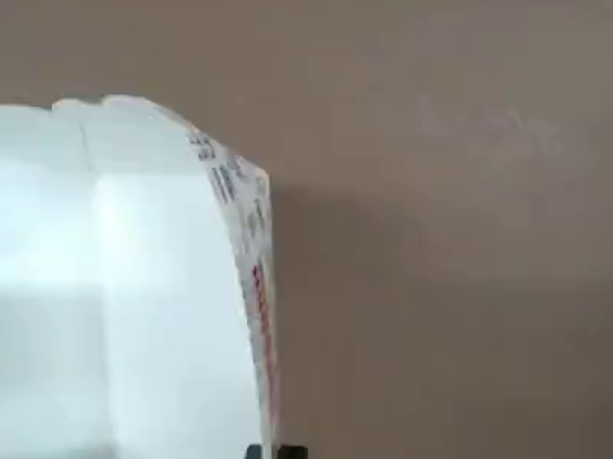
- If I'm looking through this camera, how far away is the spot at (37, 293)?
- 0.185m.
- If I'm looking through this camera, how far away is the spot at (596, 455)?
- 0.262m.
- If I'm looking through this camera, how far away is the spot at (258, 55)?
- 0.249m.
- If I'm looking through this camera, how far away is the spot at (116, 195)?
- 0.191m.
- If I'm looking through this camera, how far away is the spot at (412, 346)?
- 0.254m.
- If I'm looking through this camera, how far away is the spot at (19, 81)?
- 0.240m.
